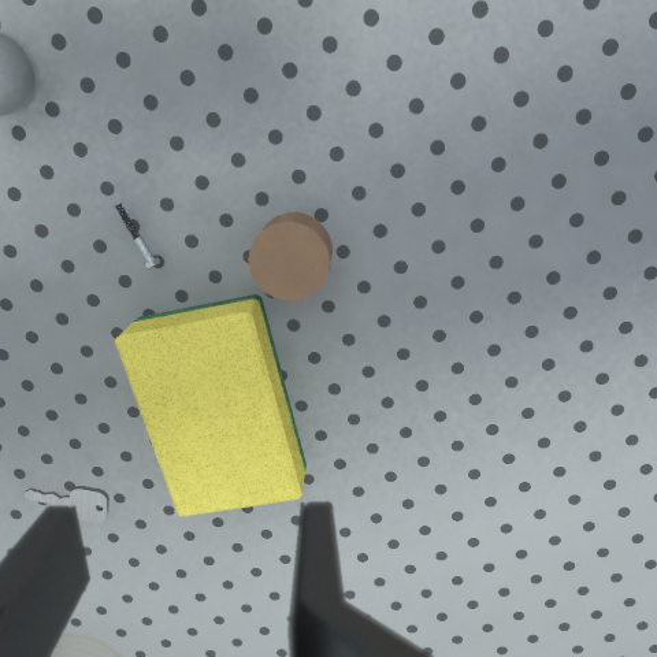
In the tool frame, the cylinder at pixel (290, 256) is offset from the fingertips by 5 mm to the right, 11 mm up and 160 mm forward.
The gap between the jaw tips and the key at pixel (80, 498) is about 247 mm.
Lining up the fingers on the bolt at pixel (137, 238) means moving them 63 mm to the left and 14 mm up.
Measured along the approach axis, the fingertips are short of the sponge at pixel (215, 405) by 155 mm.
Seen from the gripper's frame, the fingertips reach the point at (13, 160) by moving 115 mm to the left, 46 mm up and 186 mm forward.
The horizontal offset in the image from the tool tip to the point at (189, 538) is 55 mm to the left.
Moving straight along its axis, the tool tip reaches the level of the bolt at pixel (137, 238) after 179 mm.
Along the camera's viewing axis, the point at (189, 538) is 332 mm out.
